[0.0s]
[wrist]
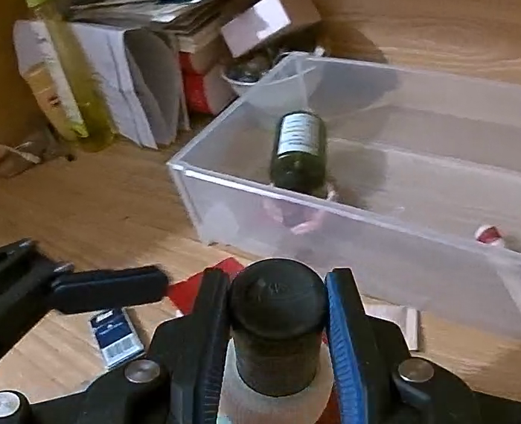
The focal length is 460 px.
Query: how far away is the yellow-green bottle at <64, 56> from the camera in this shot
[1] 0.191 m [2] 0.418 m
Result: 2
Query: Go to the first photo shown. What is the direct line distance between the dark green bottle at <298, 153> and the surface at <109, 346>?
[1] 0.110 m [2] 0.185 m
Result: 2
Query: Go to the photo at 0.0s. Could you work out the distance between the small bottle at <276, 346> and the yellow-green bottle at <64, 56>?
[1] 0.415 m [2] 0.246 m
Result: 1
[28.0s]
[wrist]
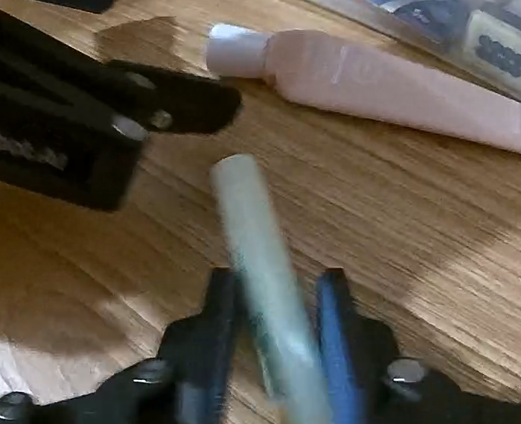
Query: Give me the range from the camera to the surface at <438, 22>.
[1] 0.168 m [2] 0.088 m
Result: 1
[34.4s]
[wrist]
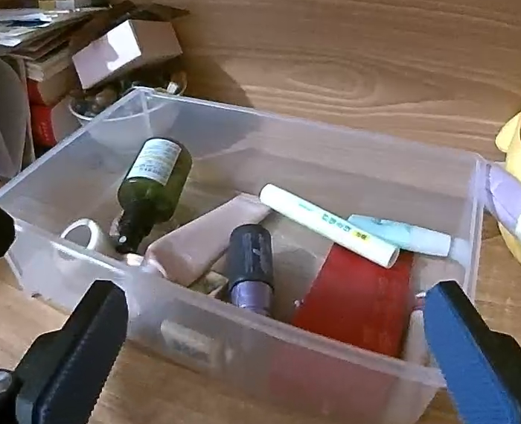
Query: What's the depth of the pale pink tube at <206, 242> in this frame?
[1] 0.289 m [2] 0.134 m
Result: 1
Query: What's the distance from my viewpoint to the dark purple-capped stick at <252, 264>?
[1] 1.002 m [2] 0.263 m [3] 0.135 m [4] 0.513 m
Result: 2
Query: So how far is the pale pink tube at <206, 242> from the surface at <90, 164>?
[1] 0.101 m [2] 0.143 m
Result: 1
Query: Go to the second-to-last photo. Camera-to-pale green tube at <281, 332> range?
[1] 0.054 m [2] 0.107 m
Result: 2
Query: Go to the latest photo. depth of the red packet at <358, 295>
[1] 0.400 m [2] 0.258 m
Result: 2
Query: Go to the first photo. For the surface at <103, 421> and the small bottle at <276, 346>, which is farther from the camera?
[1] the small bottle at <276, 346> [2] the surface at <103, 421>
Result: 1
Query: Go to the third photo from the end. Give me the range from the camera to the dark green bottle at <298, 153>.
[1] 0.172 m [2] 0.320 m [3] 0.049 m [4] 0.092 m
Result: 2
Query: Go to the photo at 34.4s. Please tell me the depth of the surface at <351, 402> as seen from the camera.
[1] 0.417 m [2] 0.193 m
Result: 2
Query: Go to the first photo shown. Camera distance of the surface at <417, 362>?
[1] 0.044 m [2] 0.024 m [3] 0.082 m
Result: 3
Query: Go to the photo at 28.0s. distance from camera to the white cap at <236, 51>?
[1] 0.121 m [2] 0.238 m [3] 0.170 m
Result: 3
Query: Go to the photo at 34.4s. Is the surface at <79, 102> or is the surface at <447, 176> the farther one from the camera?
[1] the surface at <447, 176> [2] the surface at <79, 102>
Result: 2
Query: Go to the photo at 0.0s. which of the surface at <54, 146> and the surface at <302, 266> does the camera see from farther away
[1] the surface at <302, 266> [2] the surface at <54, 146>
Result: 2
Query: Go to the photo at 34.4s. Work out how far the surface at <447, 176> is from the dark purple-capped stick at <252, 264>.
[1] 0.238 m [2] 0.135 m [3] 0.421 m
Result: 2
